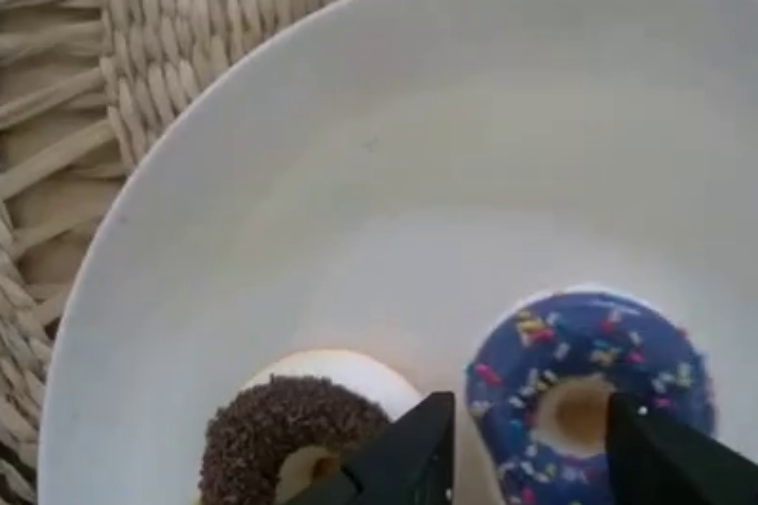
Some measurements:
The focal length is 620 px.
Query: For someone standing behind the camera and looking the same way, is the blue-iced donut at column 586, row 338 to their left or right?
Result: right
Query: Which side, left or right, should the arm veer to avoid clipping the blue-iced donut at column 586, row 338?
Result: left
